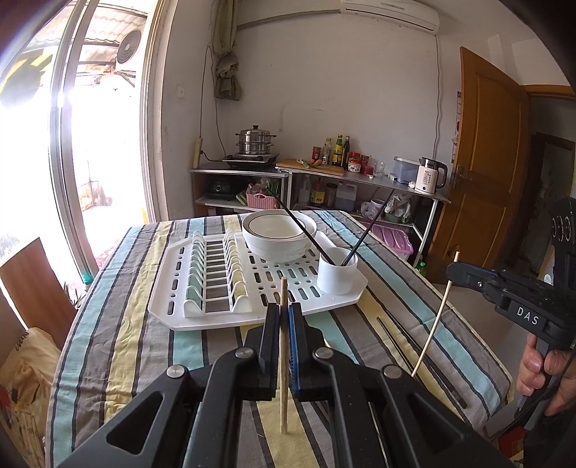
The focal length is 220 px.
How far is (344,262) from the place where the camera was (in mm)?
389

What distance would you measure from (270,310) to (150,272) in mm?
406

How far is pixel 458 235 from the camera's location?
1.33 metres

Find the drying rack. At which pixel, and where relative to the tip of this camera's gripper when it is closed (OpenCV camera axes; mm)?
(216, 313), offset (-106, 61, 192)

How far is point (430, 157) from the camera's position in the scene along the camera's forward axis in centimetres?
142.5

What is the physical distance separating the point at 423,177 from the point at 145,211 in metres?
1.91

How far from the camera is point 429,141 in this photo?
136.5 centimetres

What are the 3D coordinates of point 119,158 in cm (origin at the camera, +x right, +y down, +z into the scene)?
(-156.1, -88.1, 151.1)

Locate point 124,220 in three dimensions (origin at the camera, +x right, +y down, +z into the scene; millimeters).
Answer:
(-1815, -352, 1999)

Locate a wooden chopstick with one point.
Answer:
(283, 360)

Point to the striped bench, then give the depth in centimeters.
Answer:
(119, 338), 25.5 centimeters

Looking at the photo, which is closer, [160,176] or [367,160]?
[160,176]

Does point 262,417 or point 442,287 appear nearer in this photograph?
point 262,417

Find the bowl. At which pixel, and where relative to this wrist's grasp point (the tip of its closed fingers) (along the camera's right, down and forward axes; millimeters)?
[279,230], offset (-12, -82, 355)

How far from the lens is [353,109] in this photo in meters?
1.42

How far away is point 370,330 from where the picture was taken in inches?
12.83

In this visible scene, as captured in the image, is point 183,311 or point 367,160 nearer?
point 183,311

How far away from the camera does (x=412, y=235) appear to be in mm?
1553

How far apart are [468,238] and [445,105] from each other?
3.680 feet

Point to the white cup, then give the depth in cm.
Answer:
(337, 275), 36.0 cm

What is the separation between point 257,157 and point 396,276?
121.9 cm

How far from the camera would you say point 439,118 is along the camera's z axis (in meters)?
1.24
